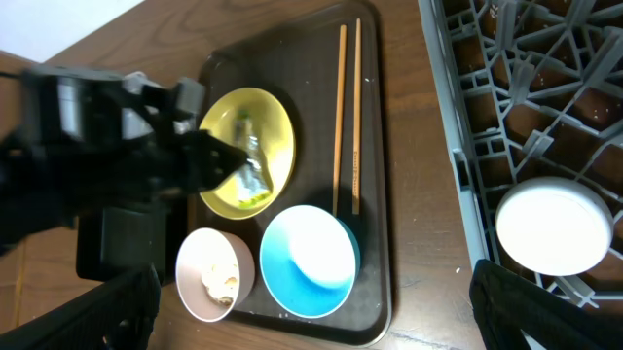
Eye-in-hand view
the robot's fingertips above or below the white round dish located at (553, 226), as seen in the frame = Below
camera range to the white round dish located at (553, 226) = 0.192 m
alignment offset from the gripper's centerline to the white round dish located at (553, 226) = Right: 0.150 m and down: 0.038 m
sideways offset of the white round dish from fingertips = Right: 0.150 m
